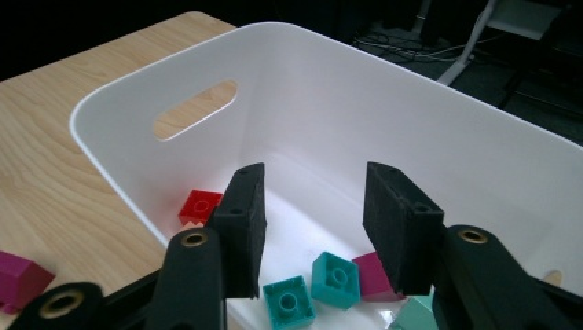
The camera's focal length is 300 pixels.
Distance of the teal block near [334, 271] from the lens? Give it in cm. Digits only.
23.3
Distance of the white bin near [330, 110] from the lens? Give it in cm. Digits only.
26.5
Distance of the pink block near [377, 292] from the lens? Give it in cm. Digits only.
22.5
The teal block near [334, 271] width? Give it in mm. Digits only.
35
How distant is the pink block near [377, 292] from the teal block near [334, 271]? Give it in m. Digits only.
0.035
